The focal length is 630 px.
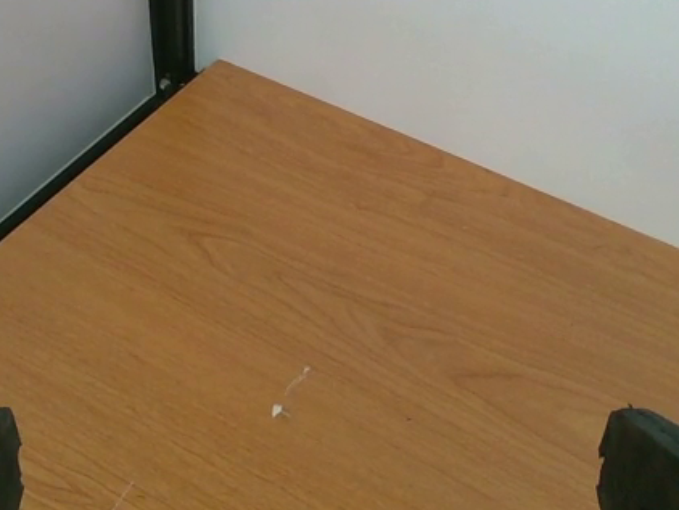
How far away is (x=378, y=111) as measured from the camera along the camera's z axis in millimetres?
553

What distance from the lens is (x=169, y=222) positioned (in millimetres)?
450

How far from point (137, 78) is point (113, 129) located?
0.055 meters

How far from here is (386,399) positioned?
389 mm

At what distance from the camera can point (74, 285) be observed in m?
0.402

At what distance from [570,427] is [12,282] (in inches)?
14.32

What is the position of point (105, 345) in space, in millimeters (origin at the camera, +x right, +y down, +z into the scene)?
(-143, 55, 380)

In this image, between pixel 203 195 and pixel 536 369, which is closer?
pixel 536 369

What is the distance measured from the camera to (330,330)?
415 millimetres

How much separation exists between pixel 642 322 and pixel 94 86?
0.474 meters

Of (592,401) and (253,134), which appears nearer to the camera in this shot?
(592,401)

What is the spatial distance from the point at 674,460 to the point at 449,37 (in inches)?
17.51

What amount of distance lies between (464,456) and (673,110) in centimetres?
28.1

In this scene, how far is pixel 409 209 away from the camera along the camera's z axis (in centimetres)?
49.8

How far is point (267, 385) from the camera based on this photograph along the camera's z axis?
0.381 metres

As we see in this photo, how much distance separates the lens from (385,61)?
51.6cm

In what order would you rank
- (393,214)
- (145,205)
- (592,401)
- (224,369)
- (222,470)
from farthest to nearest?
(393,214) > (145,205) > (592,401) > (224,369) > (222,470)

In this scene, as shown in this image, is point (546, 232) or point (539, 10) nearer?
point (539, 10)

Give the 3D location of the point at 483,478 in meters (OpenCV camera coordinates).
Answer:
(0.081, 0.126, 0.367)

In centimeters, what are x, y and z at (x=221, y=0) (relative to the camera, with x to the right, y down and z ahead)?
(-10.5, -22.6, 54.3)

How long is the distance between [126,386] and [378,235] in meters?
0.210

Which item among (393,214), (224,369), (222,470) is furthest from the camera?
(393,214)

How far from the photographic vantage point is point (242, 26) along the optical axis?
55.2 cm
